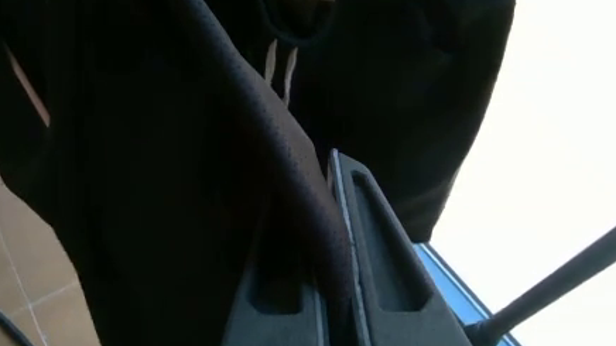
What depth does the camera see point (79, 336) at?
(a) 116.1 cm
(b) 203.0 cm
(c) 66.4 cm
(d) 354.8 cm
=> (a)
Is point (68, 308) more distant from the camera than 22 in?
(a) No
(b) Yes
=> (b)
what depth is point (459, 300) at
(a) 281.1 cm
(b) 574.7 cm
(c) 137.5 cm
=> (c)
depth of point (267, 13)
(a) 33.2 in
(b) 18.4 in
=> (b)
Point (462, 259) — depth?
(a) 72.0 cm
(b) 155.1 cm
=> (b)
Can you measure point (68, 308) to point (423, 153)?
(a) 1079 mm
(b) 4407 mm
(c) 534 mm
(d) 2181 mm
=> (a)
